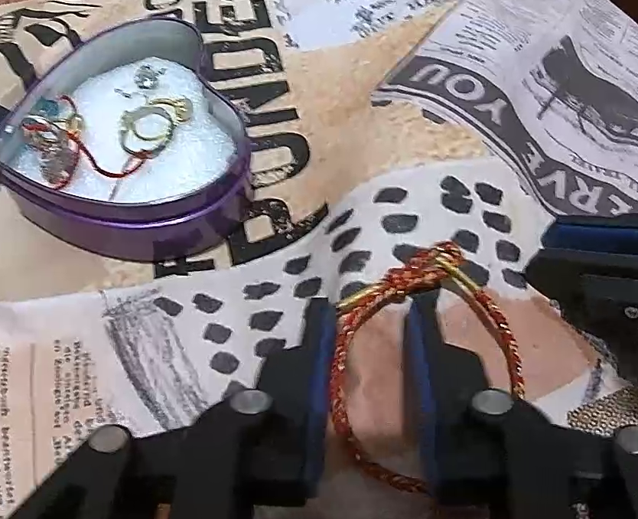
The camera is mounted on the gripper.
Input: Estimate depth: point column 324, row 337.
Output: 10.3 centimetres
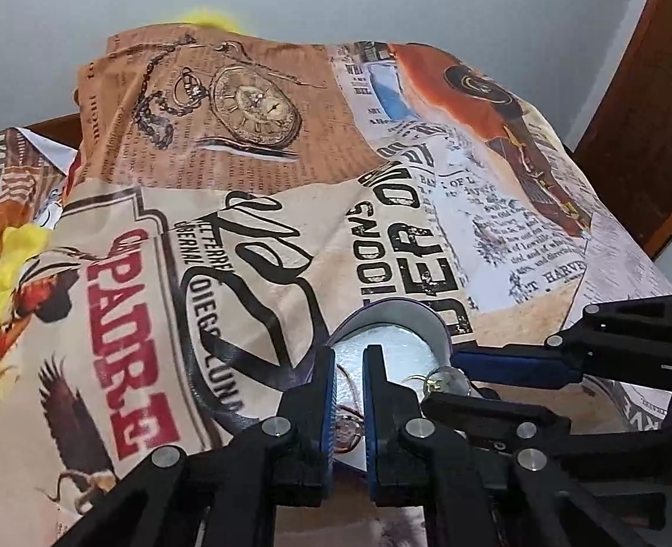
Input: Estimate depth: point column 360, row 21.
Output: 108.7 centimetres
